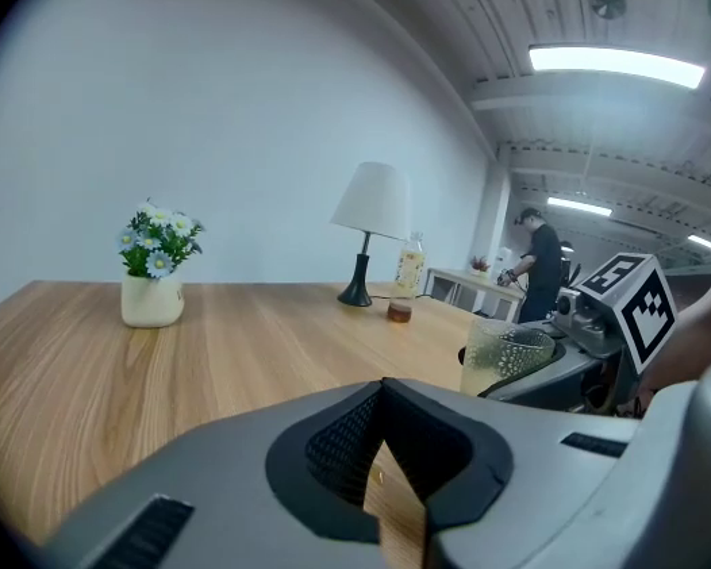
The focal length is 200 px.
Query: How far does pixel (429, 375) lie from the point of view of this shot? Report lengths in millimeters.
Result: about 302 millimeters
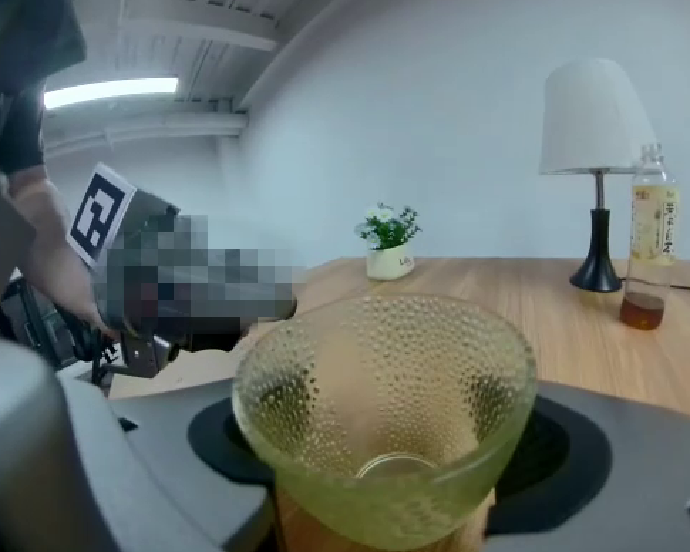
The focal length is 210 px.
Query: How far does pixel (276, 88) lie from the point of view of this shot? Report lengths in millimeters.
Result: about 1656 millimeters
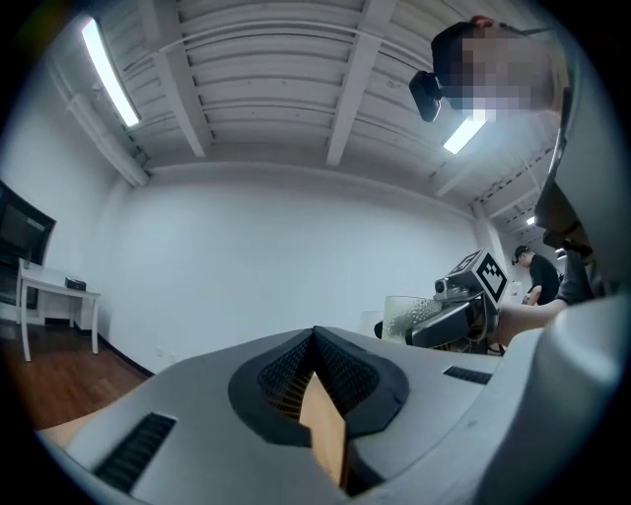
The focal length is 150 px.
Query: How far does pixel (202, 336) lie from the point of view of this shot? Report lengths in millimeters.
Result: about 1007 millimeters
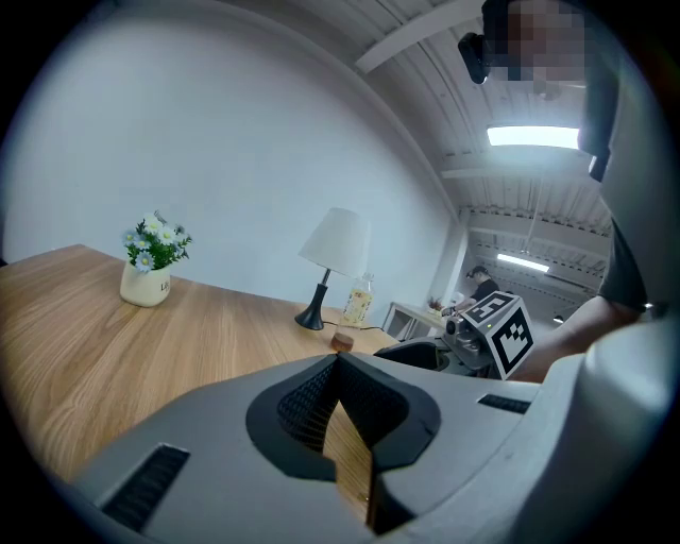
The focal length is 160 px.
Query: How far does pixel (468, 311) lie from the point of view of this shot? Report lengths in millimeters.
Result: about 182 millimeters
